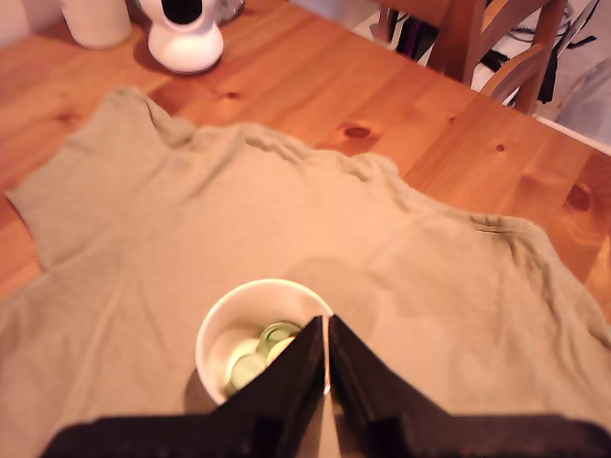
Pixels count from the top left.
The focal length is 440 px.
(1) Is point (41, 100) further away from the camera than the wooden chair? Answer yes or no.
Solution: no
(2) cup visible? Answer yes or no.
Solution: yes
